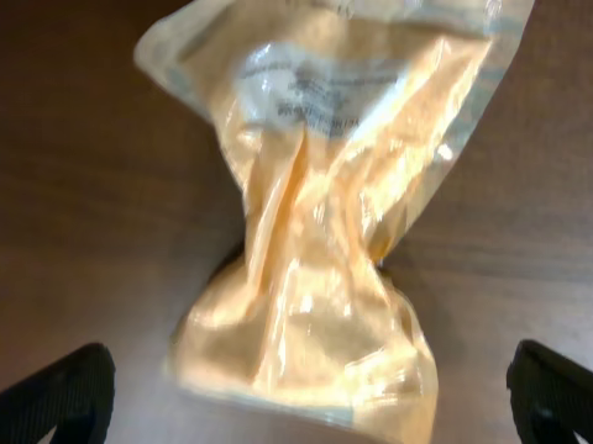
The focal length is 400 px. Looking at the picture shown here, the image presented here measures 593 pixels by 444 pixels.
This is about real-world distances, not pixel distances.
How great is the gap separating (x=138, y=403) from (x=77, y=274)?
0.080 meters

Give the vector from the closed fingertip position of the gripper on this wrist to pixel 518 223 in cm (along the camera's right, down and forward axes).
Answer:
(8.2, -3.3, 5.8)

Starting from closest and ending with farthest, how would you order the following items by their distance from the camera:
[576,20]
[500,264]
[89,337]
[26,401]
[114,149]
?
[26,401]
[576,20]
[500,264]
[114,149]
[89,337]

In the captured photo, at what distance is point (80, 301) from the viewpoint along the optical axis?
0.213 metres

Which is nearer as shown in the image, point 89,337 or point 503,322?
point 503,322

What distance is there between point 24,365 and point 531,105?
284mm

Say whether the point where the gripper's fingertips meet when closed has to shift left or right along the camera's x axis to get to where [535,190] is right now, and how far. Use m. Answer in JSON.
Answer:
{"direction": "right", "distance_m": 0.087}

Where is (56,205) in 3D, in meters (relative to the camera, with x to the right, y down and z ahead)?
(-0.113, -0.008, 0.198)

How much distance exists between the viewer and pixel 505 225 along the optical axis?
0.507ft

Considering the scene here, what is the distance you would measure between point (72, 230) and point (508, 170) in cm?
19.8

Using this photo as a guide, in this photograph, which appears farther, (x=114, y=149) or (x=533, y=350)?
(x=114, y=149)

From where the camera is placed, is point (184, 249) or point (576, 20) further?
point (184, 249)

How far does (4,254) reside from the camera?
21.2cm

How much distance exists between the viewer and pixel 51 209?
19.9 cm

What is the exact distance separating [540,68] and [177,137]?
146 mm

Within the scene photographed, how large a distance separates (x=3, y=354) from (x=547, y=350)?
0.268 m

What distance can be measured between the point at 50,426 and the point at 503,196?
156mm

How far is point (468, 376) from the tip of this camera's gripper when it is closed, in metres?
0.115

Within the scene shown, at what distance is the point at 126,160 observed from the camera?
7.25 inches

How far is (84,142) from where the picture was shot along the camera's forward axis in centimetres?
18.5

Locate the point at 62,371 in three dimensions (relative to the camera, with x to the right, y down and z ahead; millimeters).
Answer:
(-44, 29, 79)

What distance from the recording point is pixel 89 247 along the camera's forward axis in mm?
202

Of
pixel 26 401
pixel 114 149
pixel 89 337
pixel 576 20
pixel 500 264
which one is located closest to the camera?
pixel 26 401

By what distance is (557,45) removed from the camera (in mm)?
135

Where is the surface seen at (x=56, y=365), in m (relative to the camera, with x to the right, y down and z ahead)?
(-0.047, 0.028, 0.082)

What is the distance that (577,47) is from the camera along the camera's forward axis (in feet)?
0.437

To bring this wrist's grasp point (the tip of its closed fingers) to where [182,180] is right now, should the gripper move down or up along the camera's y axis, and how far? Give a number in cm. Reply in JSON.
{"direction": "up", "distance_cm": 5.2}
